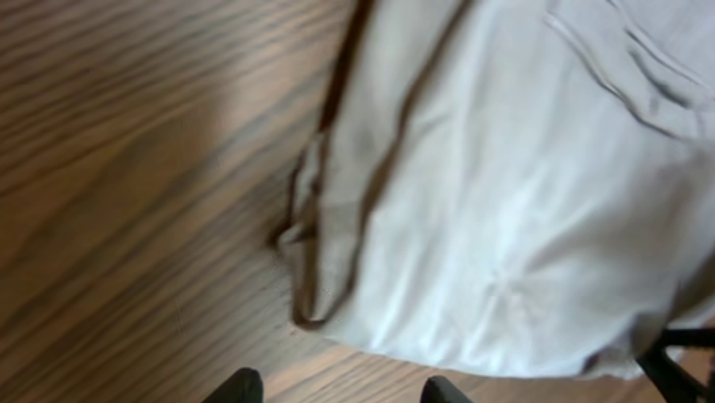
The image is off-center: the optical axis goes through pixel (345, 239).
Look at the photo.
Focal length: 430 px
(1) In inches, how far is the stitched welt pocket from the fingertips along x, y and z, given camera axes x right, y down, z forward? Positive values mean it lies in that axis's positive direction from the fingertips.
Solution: (6.8, -4.2, 5.1)
